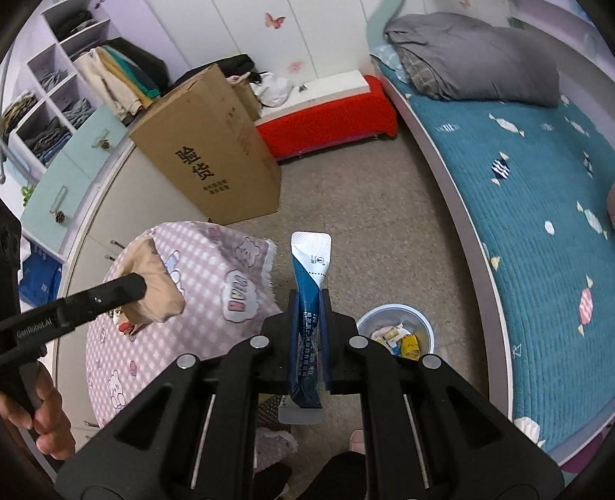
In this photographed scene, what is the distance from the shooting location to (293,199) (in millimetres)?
1365

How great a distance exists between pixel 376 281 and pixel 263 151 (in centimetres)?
91.7

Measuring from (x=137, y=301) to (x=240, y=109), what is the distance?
1.195m

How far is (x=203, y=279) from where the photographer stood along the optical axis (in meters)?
0.335

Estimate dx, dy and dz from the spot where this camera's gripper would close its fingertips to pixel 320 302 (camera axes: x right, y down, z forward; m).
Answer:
(0.004, -0.005, -0.018)

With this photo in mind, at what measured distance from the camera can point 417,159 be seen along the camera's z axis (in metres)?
1.208

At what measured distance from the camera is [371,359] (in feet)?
0.233

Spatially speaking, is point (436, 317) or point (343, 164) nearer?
point (436, 317)

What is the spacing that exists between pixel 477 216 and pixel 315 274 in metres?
0.599

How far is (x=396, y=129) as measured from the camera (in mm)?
1265

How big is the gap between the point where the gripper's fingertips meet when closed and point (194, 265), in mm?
298

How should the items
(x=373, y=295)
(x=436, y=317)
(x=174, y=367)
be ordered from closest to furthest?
(x=174, y=367) → (x=436, y=317) → (x=373, y=295)

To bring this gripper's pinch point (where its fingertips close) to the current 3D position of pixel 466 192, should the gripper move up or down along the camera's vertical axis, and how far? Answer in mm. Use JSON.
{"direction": "up", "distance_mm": 164}

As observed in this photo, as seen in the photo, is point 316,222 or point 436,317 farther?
point 316,222

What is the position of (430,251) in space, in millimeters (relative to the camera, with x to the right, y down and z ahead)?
(523, 61, 940)

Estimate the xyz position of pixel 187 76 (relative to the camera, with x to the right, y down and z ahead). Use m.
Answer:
(-0.735, -0.964, 1.042)

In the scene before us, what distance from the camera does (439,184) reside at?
2.523 feet

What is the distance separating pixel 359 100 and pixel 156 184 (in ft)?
3.806

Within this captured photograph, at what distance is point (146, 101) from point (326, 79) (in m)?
1.086

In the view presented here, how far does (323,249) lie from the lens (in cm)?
13.4

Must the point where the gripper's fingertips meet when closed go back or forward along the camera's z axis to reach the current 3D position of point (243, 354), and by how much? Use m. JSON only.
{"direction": "back", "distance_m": 0.057}

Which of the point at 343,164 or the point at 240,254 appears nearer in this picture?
the point at 240,254

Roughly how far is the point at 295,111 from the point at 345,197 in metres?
0.570

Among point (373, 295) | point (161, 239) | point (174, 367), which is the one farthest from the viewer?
point (373, 295)

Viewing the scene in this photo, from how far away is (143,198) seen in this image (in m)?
0.927

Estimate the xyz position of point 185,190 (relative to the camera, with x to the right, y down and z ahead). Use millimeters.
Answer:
(-690, -258, 1170)

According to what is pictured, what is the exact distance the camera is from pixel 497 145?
1.942ft
